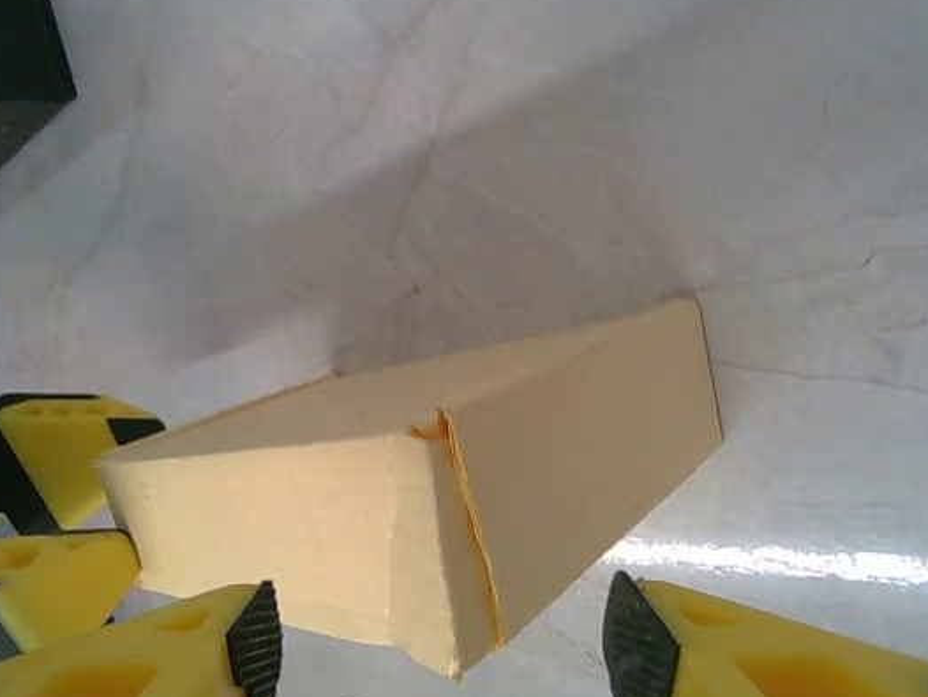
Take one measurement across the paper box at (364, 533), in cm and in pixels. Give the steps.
Actual size ≈ 16.3 cm
Endpoints: (141, 584), (704, 457)
Apparent size = √((704 - 141)² + (584 - 457)²) = 577 px
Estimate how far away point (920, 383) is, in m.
0.152
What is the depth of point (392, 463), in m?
0.113
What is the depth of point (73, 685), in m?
0.069
